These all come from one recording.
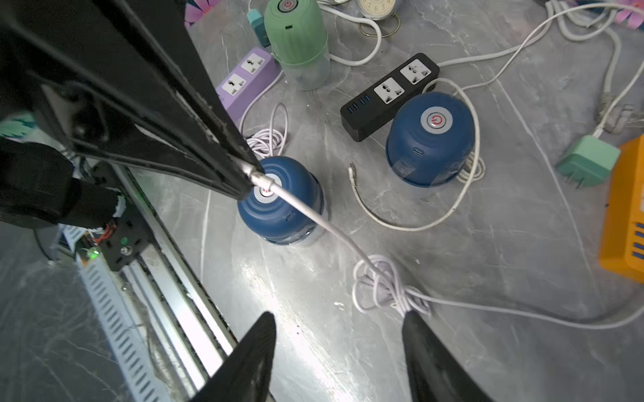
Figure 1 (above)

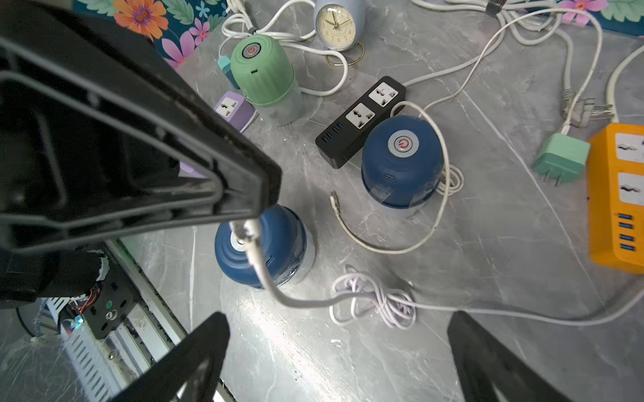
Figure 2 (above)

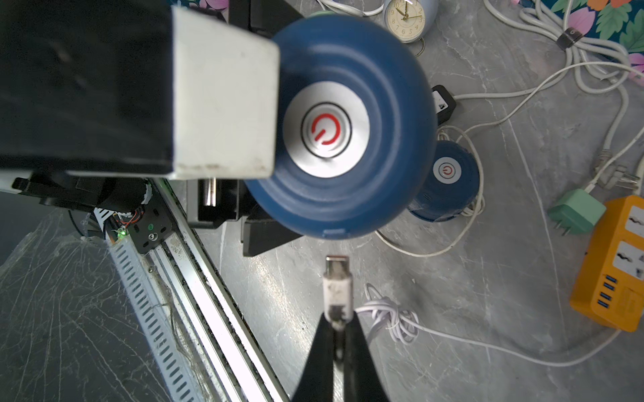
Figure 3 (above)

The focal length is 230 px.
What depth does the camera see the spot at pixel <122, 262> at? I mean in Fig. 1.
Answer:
34.7 cm
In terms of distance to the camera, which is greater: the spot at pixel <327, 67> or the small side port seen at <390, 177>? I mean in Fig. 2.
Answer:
the spot at pixel <327, 67>
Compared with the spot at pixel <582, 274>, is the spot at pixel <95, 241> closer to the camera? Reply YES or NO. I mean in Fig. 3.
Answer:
NO
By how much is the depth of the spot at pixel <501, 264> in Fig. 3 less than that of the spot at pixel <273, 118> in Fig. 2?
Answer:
6.8 cm
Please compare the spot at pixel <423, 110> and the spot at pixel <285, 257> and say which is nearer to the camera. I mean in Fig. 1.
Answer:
the spot at pixel <423, 110>
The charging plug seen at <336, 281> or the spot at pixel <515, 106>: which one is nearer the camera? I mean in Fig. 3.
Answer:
the charging plug seen at <336, 281>
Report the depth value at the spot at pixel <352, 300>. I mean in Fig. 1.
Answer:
28.7 cm
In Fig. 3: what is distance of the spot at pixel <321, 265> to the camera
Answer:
35.0 cm
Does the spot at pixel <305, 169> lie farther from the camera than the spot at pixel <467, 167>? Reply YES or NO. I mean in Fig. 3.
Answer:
NO
